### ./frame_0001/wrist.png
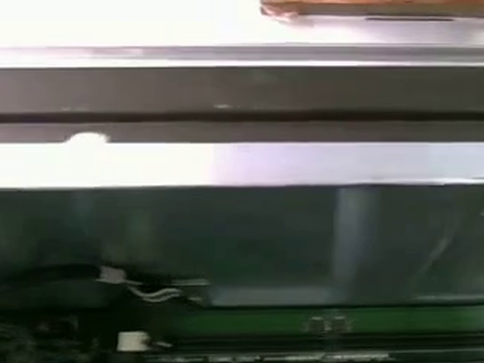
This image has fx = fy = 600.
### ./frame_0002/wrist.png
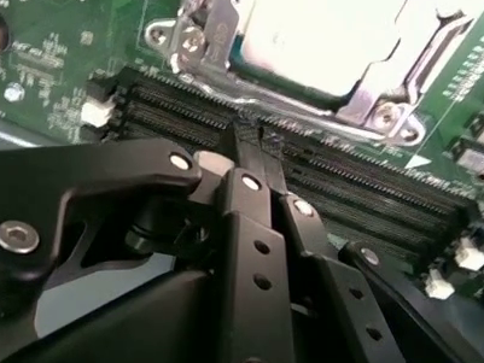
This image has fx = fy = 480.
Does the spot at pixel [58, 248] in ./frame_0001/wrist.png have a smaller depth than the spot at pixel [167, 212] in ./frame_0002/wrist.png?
nope
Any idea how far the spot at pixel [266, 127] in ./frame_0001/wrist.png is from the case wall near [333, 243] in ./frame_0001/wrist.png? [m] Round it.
0.07 m
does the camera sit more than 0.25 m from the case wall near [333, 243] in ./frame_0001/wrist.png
nope
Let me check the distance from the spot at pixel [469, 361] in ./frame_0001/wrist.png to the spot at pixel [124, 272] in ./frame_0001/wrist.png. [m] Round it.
0.13 m
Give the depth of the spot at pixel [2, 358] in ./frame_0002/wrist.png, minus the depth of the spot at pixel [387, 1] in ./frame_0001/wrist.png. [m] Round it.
-0.23 m
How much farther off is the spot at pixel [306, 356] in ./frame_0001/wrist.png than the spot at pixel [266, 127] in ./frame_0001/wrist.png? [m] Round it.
0.13 m
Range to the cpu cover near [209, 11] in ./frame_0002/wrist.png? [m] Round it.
0.15 m
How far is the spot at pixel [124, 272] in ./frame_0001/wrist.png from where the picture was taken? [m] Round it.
0.19 m
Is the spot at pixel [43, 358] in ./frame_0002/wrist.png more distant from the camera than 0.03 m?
yep
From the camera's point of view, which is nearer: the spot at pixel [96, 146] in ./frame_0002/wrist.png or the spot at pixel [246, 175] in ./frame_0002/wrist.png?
the spot at pixel [96, 146] in ./frame_0002/wrist.png
